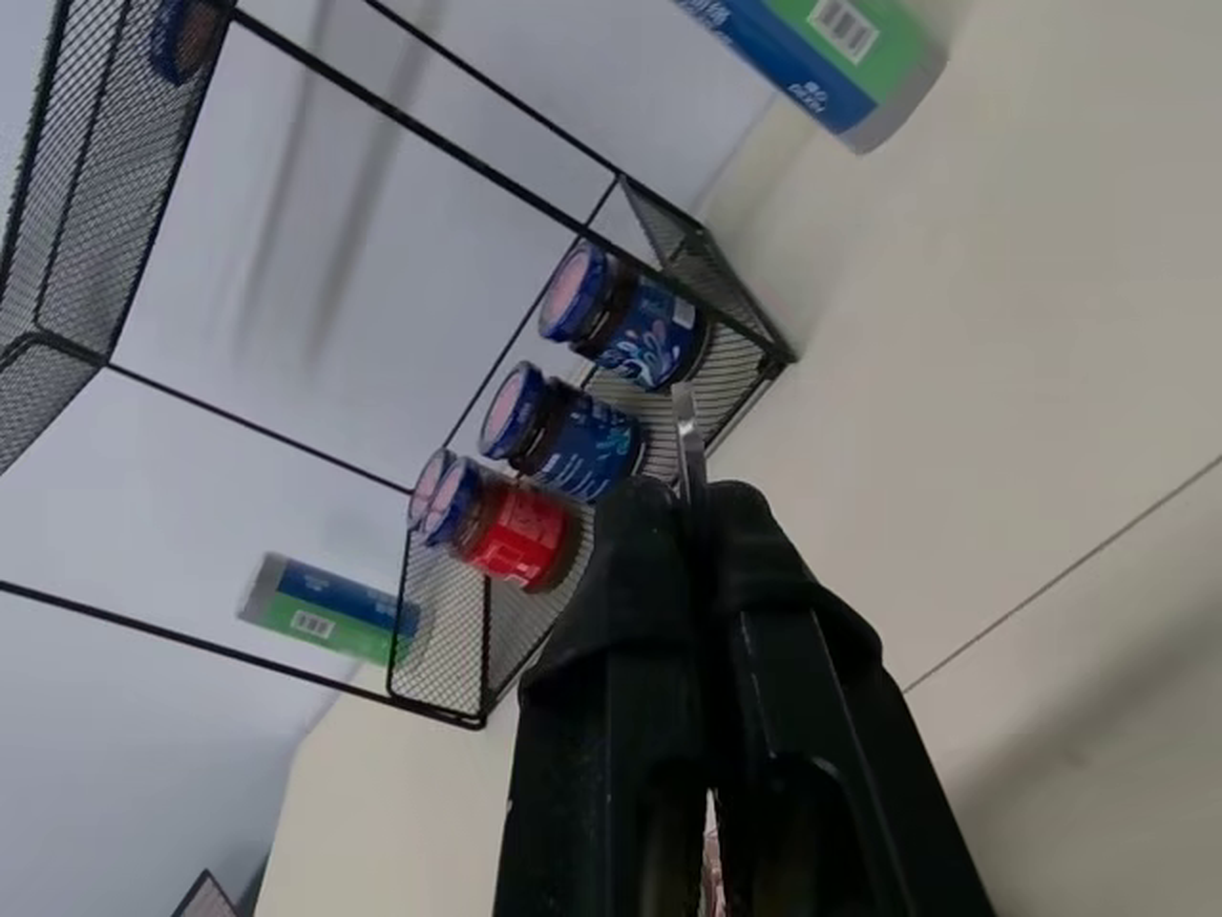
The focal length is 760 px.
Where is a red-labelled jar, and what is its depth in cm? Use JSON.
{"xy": [516, 533], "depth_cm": 43.0}
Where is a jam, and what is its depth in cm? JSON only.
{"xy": [575, 444], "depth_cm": 40.5}
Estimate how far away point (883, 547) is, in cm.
24.9
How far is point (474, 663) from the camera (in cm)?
49.8
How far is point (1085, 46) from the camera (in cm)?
26.9
